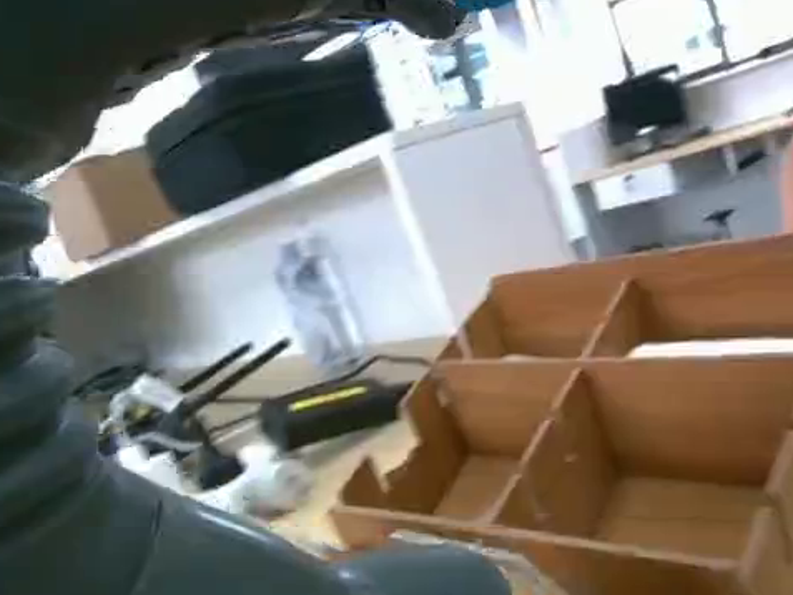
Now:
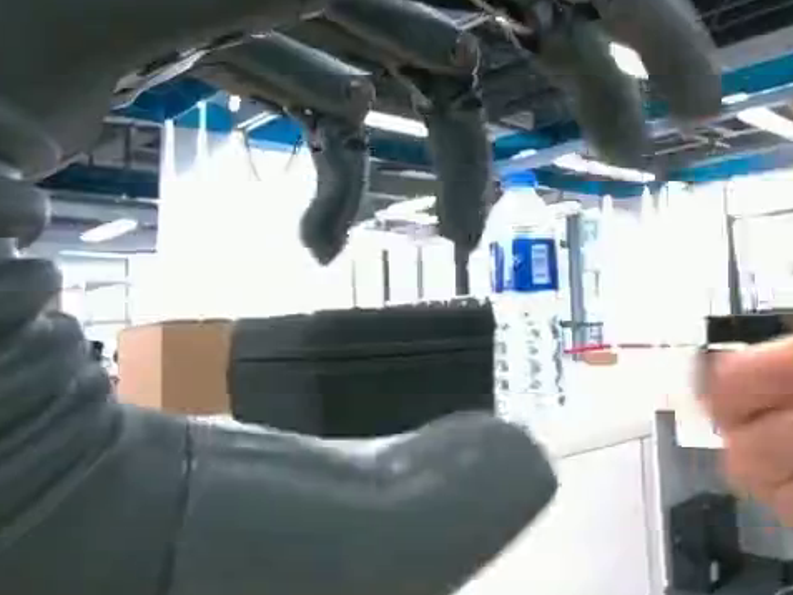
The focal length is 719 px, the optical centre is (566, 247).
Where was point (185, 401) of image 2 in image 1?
[125, 227]
